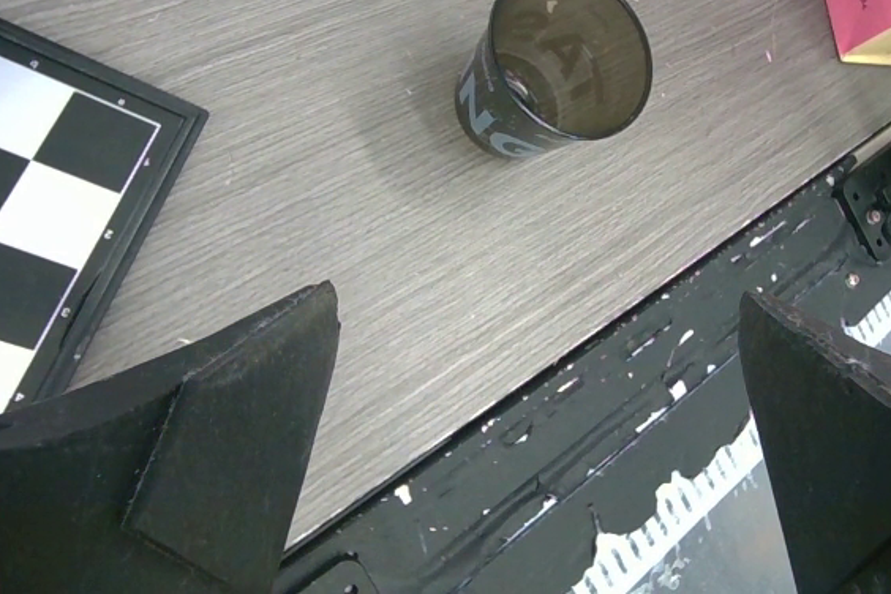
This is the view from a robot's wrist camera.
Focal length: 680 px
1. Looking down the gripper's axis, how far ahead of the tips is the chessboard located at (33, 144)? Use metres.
0.123 metres.
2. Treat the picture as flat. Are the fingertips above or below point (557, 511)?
Above.
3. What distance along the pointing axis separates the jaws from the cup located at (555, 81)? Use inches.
9.1 inches.
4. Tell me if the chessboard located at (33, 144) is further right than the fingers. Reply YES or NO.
NO.
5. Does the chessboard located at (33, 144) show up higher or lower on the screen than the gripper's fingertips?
Higher.
